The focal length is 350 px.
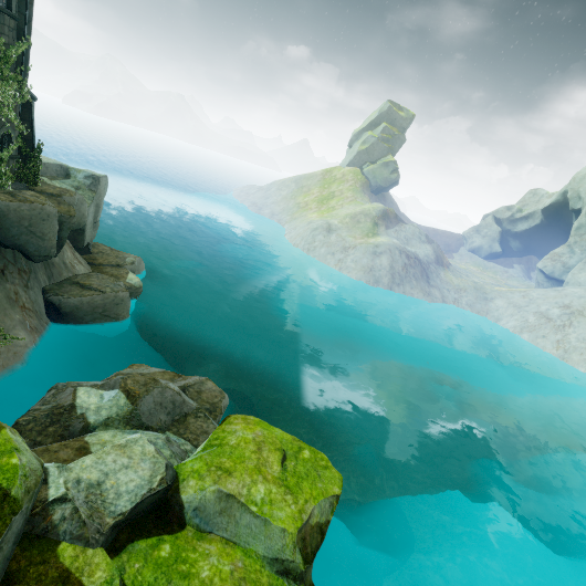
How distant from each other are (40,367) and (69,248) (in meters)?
7.22

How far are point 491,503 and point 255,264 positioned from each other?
3553 cm

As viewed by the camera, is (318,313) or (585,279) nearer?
(318,313)

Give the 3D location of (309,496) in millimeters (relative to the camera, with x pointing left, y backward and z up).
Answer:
(-355, -8374, -4706)

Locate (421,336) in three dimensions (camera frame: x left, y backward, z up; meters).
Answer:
(-13.06, -36.72, -4.37)

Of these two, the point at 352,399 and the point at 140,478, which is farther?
the point at 352,399

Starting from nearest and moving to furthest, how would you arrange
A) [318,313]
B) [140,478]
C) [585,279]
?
[140,478], [318,313], [585,279]

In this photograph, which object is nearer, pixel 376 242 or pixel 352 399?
pixel 352 399

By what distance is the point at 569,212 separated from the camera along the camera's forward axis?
59.5 meters

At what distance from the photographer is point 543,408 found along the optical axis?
3198cm

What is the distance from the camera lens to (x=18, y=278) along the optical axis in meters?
14.3

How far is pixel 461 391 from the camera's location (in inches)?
1268

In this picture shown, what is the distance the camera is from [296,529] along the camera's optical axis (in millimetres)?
7569

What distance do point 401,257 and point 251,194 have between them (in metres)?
38.7

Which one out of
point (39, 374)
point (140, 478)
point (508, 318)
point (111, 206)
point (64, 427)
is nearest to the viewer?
point (140, 478)

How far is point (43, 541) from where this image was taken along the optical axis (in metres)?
5.67

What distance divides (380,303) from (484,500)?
71.8 feet

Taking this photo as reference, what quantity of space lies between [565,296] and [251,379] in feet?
127

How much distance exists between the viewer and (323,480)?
888 centimetres

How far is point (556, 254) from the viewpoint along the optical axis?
52.7 m

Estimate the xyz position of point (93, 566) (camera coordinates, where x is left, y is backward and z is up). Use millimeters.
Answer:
(3235, -5756, -4411)

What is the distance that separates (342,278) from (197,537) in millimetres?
34827

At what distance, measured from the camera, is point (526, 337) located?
3978 centimetres
